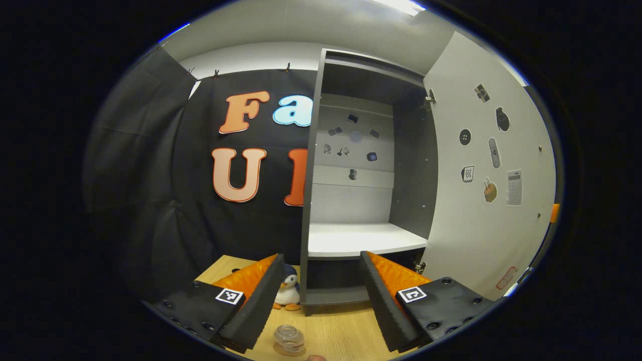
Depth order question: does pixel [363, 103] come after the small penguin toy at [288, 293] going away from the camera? Yes.
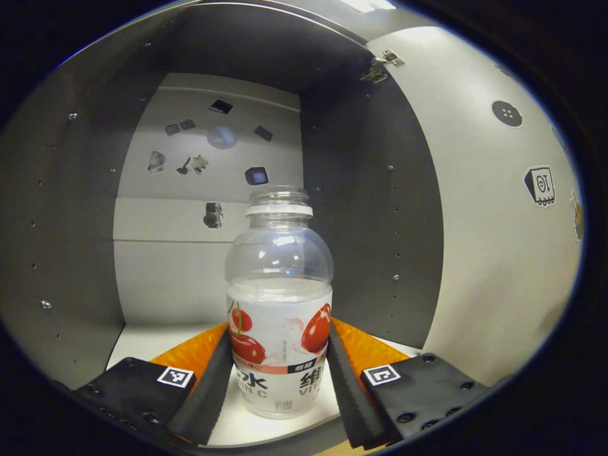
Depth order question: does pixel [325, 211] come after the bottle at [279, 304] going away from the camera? Yes.
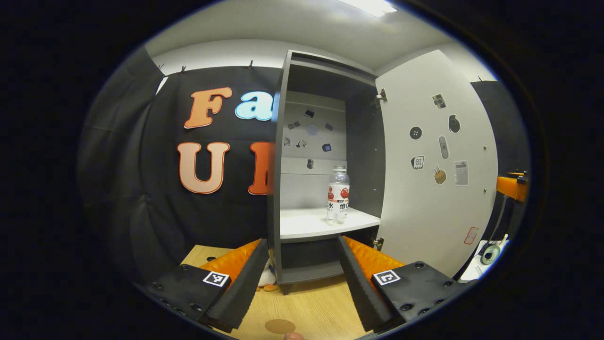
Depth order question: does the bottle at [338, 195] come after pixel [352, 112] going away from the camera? No.
